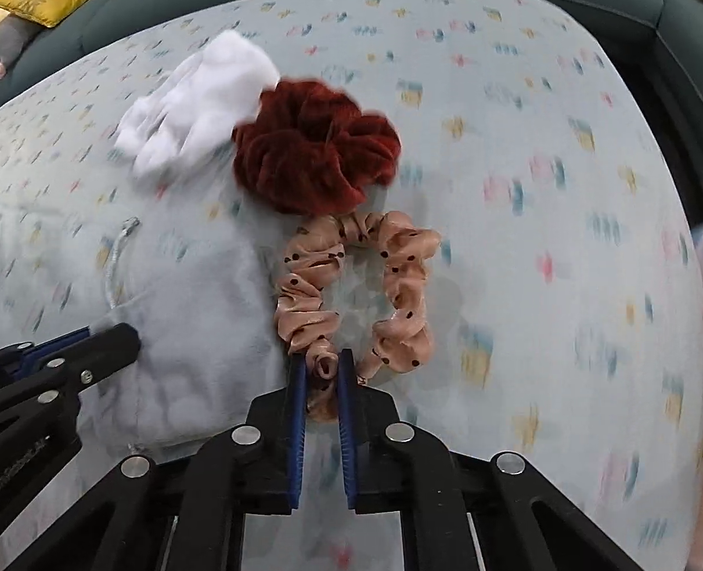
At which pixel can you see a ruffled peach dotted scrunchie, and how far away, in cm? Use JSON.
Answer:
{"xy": [355, 288], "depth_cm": 13.9}

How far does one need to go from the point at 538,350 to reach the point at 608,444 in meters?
0.050

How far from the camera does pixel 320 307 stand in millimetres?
138

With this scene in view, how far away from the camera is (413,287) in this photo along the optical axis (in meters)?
0.120

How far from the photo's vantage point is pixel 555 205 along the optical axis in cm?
13.9

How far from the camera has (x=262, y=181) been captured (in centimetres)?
14.1

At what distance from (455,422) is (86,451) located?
0.547 feet

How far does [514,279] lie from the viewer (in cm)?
13.1

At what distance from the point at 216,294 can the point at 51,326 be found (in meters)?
0.120

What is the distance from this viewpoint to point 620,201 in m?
0.135

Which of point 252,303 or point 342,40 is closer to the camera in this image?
point 252,303

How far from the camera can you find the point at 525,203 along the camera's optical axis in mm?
142

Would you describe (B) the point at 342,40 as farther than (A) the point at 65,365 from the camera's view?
Yes

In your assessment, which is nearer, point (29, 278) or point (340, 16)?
point (29, 278)

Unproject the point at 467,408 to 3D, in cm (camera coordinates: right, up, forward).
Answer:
(4.1, -4.3, 11.7)

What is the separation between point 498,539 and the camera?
5.6cm

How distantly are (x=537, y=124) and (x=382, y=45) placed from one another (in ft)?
0.368

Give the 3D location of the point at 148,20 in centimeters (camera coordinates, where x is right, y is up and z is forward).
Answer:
(-44.3, 60.1, 55.0)

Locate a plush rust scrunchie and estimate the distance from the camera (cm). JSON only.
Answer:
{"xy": [314, 148], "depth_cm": 13.6}
